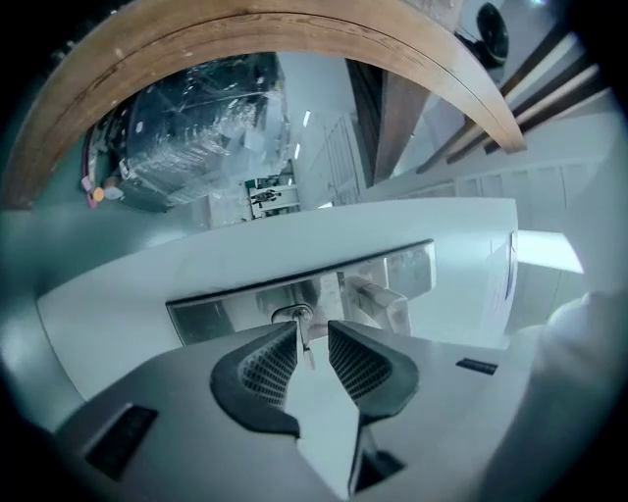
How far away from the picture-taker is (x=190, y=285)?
0.377 ft

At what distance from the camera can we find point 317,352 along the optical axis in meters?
0.149

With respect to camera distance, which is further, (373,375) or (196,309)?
(196,309)

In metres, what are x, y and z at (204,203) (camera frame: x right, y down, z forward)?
(-1.581, -0.691, 1.797)

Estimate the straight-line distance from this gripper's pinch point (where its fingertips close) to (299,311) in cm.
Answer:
3.2

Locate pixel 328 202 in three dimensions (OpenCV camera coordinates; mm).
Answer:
(335, -1206, 3537)

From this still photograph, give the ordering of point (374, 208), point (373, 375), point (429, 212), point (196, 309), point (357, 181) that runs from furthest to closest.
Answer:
point (357, 181)
point (429, 212)
point (374, 208)
point (196, 309)
point (373, 375)

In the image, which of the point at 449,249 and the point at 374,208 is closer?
the point at 374,208

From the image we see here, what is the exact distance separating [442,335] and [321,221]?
1.037 ft

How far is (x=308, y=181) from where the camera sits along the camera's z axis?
432.3 centimetres

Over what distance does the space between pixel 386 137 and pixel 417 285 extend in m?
0.974

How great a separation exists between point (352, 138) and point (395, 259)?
261.9 cm

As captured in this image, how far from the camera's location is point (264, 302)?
127 millimetres

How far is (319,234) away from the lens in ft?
0.467

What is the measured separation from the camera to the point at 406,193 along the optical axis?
1.472 meters

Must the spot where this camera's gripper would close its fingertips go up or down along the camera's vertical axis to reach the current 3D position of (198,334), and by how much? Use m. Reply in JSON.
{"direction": "down", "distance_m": 0.030}

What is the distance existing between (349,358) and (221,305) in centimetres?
11.7

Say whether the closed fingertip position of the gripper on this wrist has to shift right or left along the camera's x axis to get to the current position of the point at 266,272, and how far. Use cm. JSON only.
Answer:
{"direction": "left", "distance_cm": 5.2}

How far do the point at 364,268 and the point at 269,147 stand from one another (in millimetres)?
775

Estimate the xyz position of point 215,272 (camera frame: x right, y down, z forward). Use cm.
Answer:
(-9.1, 1.9, 12.1)

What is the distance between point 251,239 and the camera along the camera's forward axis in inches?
5.03

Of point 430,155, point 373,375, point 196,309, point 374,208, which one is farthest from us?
point 430,155

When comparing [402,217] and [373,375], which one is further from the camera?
[402,217]

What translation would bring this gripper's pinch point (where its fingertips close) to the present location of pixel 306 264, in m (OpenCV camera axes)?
(-0.016, -0.041, 0.030)

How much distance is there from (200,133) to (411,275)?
82.1cm

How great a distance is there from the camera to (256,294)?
0.125 meters

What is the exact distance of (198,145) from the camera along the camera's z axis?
1.494 feet
